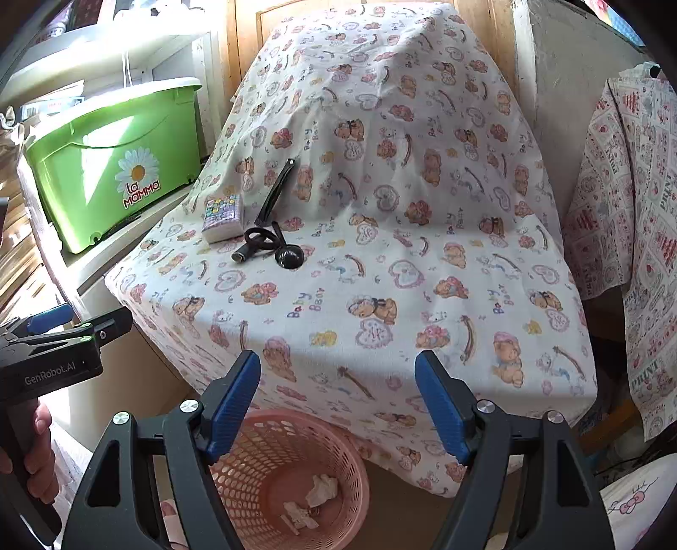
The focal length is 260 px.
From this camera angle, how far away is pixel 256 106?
36.6 cm

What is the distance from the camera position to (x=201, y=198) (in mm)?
361

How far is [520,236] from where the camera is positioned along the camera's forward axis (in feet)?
0.89

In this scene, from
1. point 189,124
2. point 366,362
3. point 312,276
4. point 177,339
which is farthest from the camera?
point 189,124

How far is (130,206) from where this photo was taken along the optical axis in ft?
1.29

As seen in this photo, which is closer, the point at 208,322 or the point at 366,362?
the point at 366,362

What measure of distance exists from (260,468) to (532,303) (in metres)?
0.51

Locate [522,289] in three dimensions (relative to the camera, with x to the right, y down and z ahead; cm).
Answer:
(17.5, 0.4, 20.2)

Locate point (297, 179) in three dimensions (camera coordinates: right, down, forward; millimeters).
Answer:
(-54, -141, 323)

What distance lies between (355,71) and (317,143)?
0.14 metres

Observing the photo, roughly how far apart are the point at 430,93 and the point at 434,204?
0.563 feet

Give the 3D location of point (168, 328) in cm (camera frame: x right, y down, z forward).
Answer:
(-18.9, 4.8, 24.3)

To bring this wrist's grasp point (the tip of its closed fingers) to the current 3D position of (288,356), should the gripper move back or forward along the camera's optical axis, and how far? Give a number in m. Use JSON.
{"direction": "forward", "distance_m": 0.046}

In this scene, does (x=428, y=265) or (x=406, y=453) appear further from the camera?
(x=406, y=453)

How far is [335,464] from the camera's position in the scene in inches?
14.88

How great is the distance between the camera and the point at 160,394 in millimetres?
482

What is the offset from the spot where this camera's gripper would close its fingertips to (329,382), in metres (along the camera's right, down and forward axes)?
(-0.007, 0.032, 0.045)

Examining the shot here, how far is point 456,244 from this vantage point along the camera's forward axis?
269 millimetres

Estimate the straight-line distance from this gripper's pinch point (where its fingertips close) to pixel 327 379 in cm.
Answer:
5.1

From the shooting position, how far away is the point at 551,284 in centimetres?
20.1

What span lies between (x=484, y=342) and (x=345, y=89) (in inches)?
13.27

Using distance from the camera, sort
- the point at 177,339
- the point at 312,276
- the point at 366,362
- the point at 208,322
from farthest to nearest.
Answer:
the point at 177,339 → the point at 312,276 → the point at 208,322 → the point at 366,362

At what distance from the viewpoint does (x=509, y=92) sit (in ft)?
0.86

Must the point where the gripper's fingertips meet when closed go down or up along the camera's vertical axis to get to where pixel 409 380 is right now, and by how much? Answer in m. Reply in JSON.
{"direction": "down", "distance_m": 0.023}

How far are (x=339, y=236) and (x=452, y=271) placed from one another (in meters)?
0.13

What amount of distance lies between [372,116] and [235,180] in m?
0.22

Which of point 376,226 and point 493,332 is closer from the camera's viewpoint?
point 493,332
